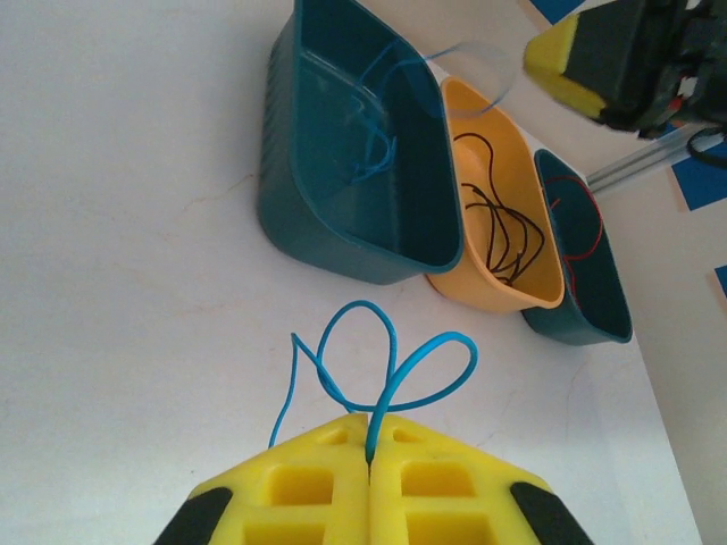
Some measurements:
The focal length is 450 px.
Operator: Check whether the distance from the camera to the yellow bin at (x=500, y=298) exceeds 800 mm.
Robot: nope
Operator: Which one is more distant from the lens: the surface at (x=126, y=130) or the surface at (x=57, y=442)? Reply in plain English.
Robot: The surface at (x=126, y=130) is further away.
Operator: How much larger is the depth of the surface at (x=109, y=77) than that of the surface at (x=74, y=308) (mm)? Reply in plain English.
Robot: I'd say 57 mm.
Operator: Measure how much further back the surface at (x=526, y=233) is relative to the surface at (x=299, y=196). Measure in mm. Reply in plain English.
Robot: Around 233 mm deeper.
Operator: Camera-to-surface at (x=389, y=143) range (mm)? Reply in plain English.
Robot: The depth is 444 mm.
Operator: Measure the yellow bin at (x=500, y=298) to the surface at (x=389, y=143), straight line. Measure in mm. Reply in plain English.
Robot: Just about 185 mm.
